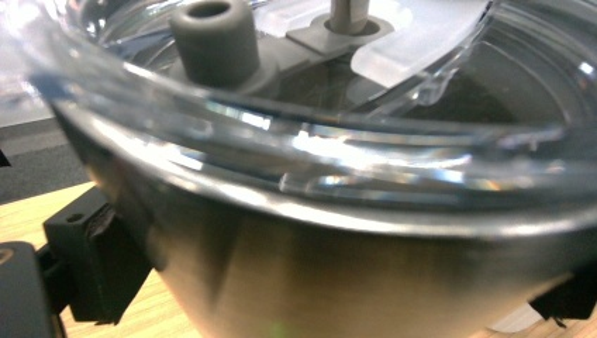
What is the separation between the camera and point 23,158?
1380 mm

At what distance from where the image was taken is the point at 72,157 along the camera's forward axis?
140.1 centimetres

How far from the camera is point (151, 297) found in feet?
1.043

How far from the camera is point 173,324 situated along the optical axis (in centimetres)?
29.9

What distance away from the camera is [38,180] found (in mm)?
1283

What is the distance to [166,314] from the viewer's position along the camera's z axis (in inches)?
12.03

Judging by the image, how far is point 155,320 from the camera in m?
0.302

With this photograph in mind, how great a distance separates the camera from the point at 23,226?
0.378 m
